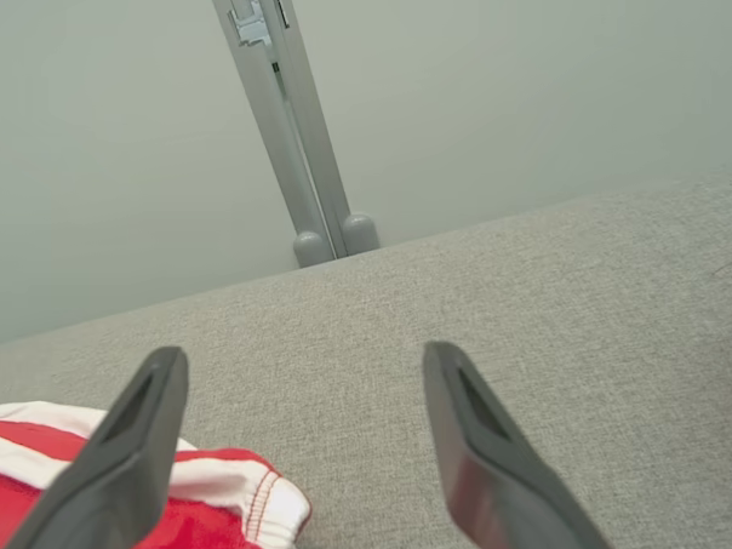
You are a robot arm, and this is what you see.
- distant one of point (482, 319), point (251, 158): Point (251, 158).
- closer to camera (point (349, 158) vs point (121, 428)): Point (121, 428).
- Euclidean point (349, 158)–point (251, 158): 109 millimetres.
- sensor-to-point (678, 513) distance: 194 millimetres.
